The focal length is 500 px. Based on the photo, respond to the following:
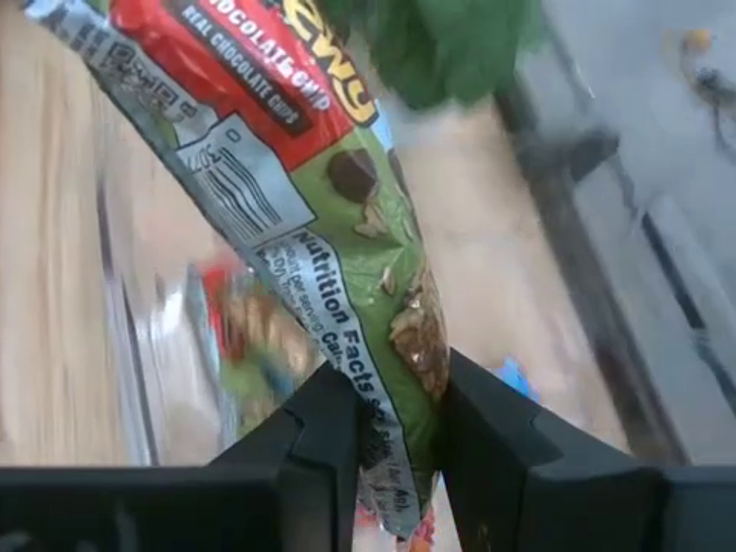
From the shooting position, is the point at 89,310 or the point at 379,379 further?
the point at 89,310

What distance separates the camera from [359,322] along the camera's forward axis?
77mm

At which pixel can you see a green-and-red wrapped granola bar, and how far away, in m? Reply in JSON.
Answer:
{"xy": [299, 200], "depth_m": 0.070}

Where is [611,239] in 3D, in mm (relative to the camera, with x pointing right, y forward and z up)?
(177, 372, 26)

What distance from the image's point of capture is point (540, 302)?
332 millimetres

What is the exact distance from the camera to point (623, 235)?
38.2 cm

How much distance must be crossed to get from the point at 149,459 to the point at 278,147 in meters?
0.195

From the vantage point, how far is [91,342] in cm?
22.4

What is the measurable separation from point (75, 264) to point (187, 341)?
0.219 ft

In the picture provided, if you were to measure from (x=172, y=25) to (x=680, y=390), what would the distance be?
1.303ft

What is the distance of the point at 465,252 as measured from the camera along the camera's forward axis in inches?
12.89

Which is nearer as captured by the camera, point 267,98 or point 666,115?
point 267,98

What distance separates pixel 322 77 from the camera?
0.067 meters

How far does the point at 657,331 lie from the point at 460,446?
0.341 m

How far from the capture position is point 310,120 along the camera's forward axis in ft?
0.217

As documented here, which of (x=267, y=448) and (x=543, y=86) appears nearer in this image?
(x=267, y=448)

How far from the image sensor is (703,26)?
270.3 cm

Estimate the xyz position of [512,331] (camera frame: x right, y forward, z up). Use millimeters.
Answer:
(89, 314, -35)
